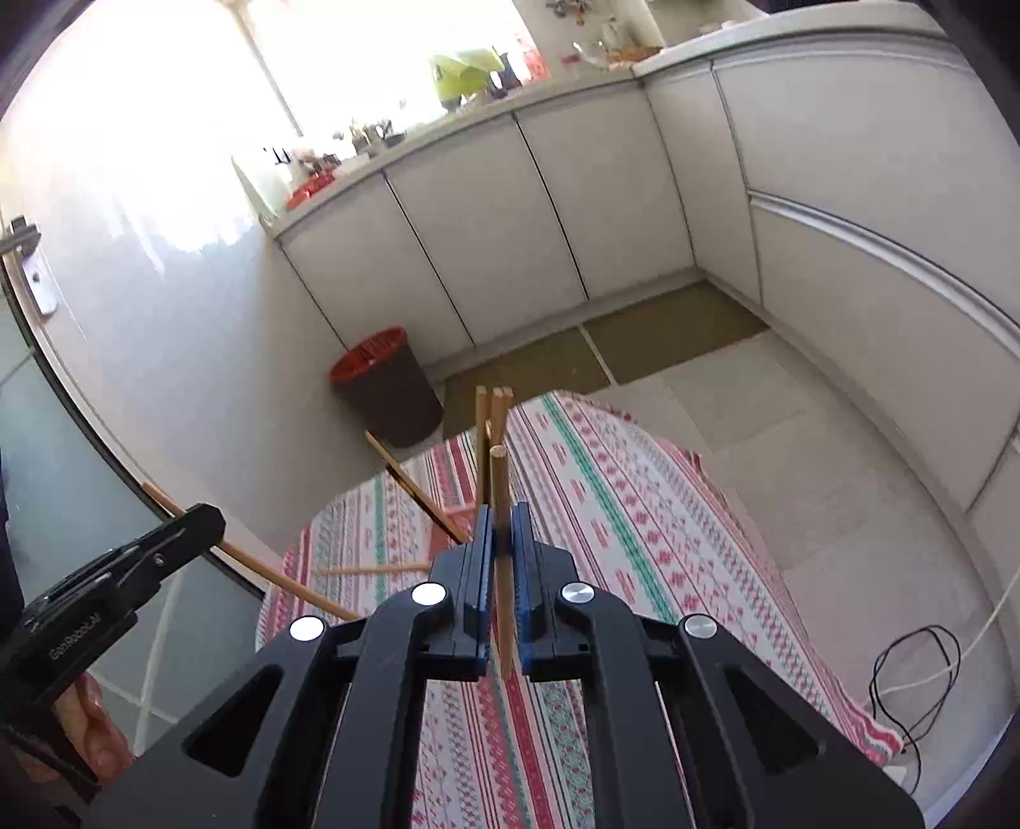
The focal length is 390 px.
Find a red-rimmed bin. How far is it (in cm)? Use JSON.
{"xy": [380, 378], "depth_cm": 101.7}
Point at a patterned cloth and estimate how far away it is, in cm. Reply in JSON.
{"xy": [611, 493], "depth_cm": 44.5}
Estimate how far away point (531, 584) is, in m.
0.08
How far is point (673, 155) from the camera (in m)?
0.88
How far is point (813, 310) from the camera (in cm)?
61.9
